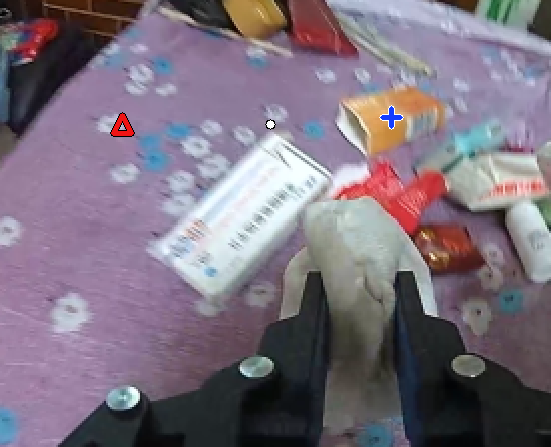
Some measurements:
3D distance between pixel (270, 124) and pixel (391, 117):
4.2 in
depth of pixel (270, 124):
14.8 in
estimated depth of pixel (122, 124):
13.9 in
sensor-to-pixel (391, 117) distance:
14.3 in
